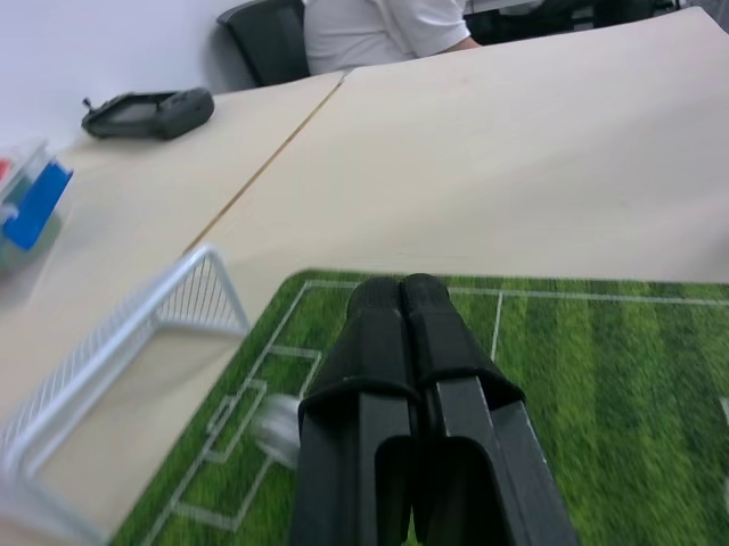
distance from camera to the white shirt at (x=376, y=27), in m? About 0.941 m.
If I'm looking through this camera, how far away is pixel (x=709, y=21), in m? About 0.464 m.
Work out whether pixel (x=144, y=394) or pixel (x=714, y=429) is the more distant one. Pixel (x=144, y=394).
